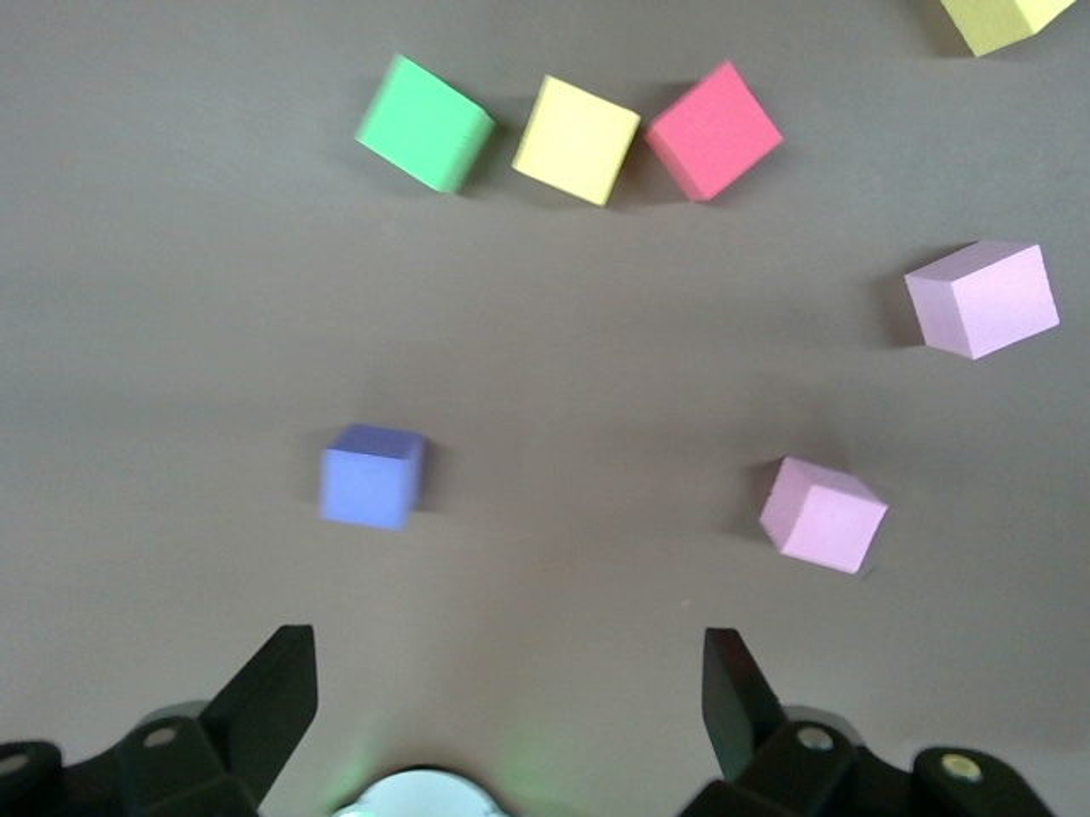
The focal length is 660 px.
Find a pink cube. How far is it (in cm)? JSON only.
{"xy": [820, 518], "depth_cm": 49.6}
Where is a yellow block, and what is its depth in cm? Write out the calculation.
Location: (576, 137)
Edge pixels: (530, 122), (622, 161)
Apparent size = sqrt((622 - 530)^2 + (161 - 122)^2) = 100 px
Physical size: about 6.5 cm
Depth = focal length * physical size / apparent size = 660 * 6.5 / 100 = 42.9 cm
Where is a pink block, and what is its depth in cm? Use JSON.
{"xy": [981, 298], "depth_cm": 44.3}
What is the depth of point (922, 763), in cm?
9.8
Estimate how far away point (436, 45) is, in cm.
46.6
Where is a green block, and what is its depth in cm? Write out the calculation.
Location: (421, 126)
Edge pixels: (375, 95), (474, 158)
Apparent size = sqrt((474 - 375)^2 + (158 - 95)^2) = 117 px
Physical size: about 7.7 cm
Depth = focal length * physical size / apparent size = 660 * 7.7 / 117 = 43.4 cm
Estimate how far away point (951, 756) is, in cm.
9.7
